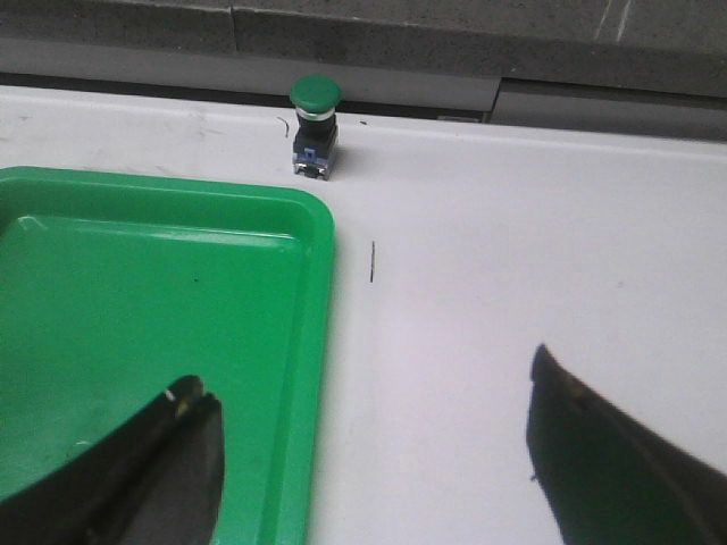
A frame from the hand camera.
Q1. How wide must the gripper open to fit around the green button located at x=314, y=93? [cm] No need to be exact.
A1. 4cm

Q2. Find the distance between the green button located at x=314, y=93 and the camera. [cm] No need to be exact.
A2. 41cm

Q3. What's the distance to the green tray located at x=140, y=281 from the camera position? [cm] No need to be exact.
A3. 39cm

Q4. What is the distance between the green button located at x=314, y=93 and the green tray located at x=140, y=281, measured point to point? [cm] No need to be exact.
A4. 18cm

